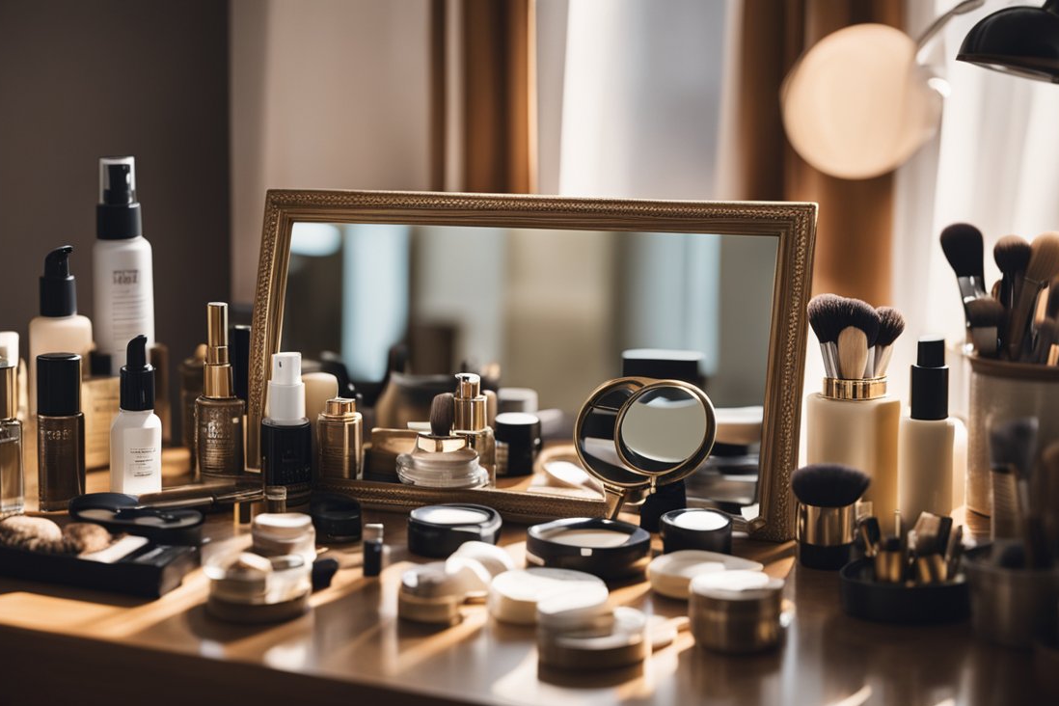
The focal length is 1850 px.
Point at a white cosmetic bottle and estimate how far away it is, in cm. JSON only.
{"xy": [121, 263], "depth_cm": 137.3}
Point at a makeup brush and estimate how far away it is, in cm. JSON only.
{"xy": [1034, 282], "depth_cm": 119.0}
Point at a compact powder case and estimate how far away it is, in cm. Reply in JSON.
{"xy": [589, 546], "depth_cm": 116.8}
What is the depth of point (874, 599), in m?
1.09
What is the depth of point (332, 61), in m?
1.58
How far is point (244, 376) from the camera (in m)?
1.38
